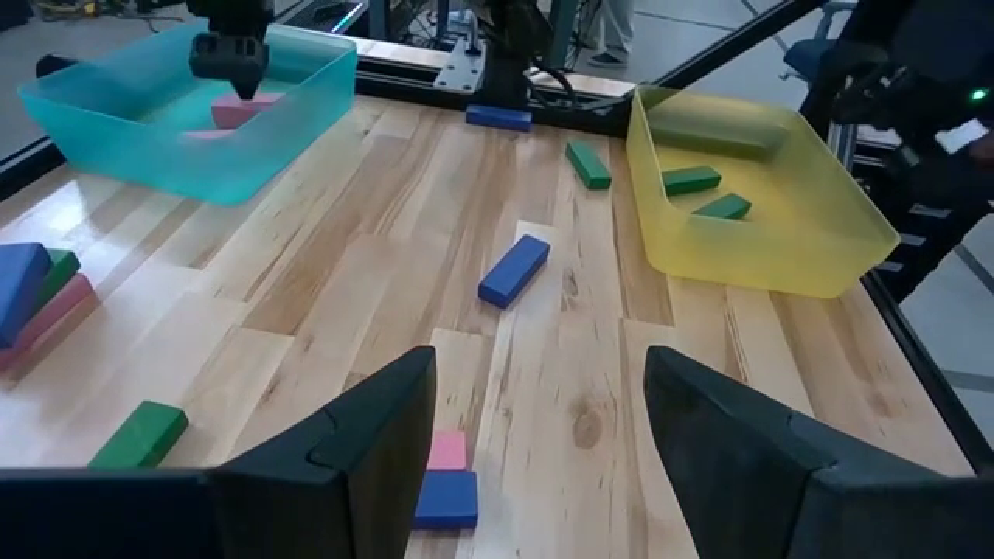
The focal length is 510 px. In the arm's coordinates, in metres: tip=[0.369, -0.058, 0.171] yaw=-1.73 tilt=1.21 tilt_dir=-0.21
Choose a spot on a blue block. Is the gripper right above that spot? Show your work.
Blue block: at (522, 261)
Going straight down, the gripper lands: below the image
Gap right in the image ~ 0.024 m
Gap up in the image ~ 0.240 m
Image right, in the arm's axes = (cos(yaw), sin(yaw)) = (cos(-1.73), sin(-1.73)) = (-0.159, -0.987)
Image up, in the arm's axes = (-sin(yaw), cos(yaw)) = (0.987, -0.159)
Move = gap right * image right + gap up * image up = 0.024 * (-0.159, -0.987) + 0.240 * (0.987, -0.159) = (0.233, -0.062) m
Target = tip + move = (0.369, -0.058) + (0.233, -0.062) = (0.602, -0.120) m
Distance to move = sqrt(0.233**2 + (-0.062)**2) = 0.241 m
Lined up (within 0.02 m)? 0.241 >= 0.02, so no
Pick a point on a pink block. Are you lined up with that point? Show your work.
Pink block: at (78, 288)
Going straight down, the gripper lands: below the image
Gap right in the image ~ -0.275 m
Gap up in the image ~ 0.178 m
Image right, in the arm's axes = (cos(yaw), sin(yaw)) = (cos(-1.73), sin(-1.73)) = (-0.159, -0.987)
Image up, in the arm's axes = (-sin(yaw), cos(yaw)) = (0.987, -0.159)
Move = gap right * image right + gap up * image up = -0.275 * (-0.159, -0.987) + 0.178 * (0.987, -0.159) = (0.219, 0.243) m
Target = tip + move = (0.369, -0.058) + (0.219, 0.243) = (0.588, 0.185) m
Distance to move = sqrt(0.219**2 + 0.243**2) = 0.327 m
Lined up (within 0.02 m)? 0.327 >= 0.02, so no
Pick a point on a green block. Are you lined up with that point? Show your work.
Green block: at (146, 435)
Going straight down, the gripper lands: below the image
Gap right in the image ~ -0.178 m
Gap up in the image ~ 0.074 m
Image right, in the arm's axes = (cos(yaw), sin(yaw)) = (cos(-1.73), sin(-1.73)) = (-0.159, -0.987)
Image up, in the arm's axes = (-sin(yaw), cos(yaw)) = (0.987, -0.159)
Move = gap right * image right + gap up * image up = -0.178 * (-0.159, -0.987) + 0.074 * (0.987, -0.159) = (0.101, 0.164) m
Target = tip + move = (0.369, -0.058) + (0.101, 0.164) = (0.470, 0.106) m
Distance to move = sqrt(0.101**2 + 0.164**2) = 0.193 m
Lined up (within 0.02 m)? 0.193 >= 0.02, so no
